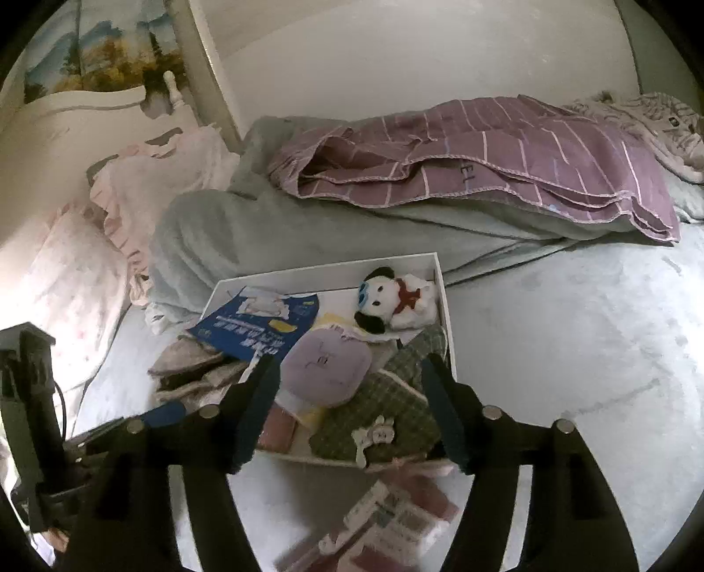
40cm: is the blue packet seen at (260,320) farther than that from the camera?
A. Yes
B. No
B
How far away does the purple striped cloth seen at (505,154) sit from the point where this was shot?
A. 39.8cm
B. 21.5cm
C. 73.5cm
B
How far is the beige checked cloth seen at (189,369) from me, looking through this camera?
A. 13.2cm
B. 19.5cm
B
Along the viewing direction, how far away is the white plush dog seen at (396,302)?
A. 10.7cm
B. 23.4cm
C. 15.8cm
B
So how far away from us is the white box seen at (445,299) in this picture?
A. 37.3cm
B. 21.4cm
B
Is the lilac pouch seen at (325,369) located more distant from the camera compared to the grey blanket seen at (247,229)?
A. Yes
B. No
B
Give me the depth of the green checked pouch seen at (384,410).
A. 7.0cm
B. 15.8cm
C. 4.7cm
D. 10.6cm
B
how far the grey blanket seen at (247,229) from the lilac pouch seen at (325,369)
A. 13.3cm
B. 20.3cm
B
